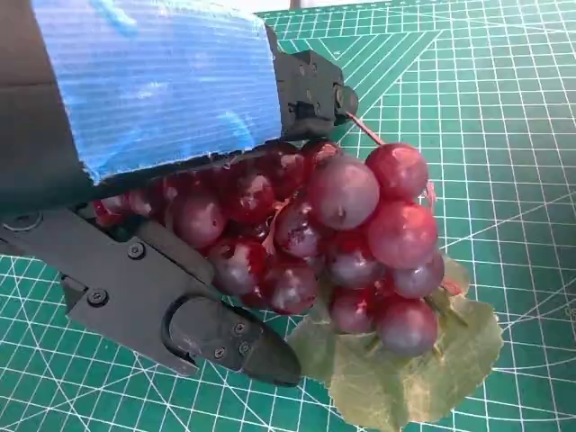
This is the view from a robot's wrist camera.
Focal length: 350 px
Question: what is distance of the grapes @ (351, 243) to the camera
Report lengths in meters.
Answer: 0.101 metres

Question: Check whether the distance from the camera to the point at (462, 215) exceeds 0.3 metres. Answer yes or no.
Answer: no

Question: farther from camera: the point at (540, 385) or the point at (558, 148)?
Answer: the point at (558, 148)

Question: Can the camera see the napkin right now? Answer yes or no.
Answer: no

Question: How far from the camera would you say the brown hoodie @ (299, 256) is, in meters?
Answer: can't see any brown hoodie

